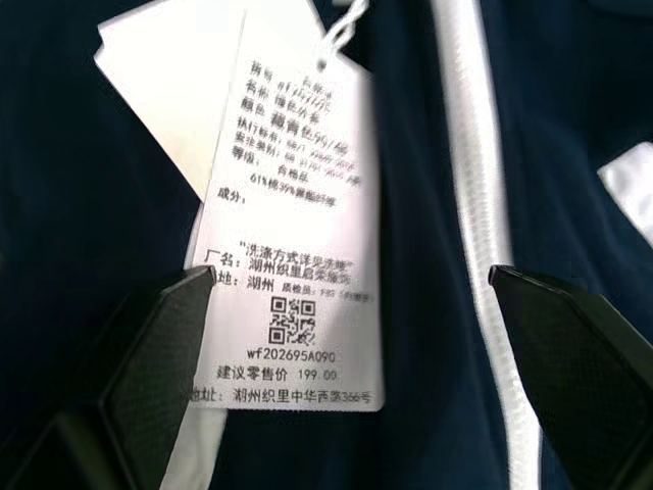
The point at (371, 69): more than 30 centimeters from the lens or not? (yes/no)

no

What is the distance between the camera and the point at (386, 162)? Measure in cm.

The point at (386, 162) sits about 13.1 centimeters away.

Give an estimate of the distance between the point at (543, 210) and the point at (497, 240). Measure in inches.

Just about 0.9 inches.

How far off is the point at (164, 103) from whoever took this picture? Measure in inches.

Estimated at 4.1 inches.

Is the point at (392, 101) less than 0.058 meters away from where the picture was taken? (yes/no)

no

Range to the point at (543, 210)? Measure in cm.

13.1 centimeters or so.

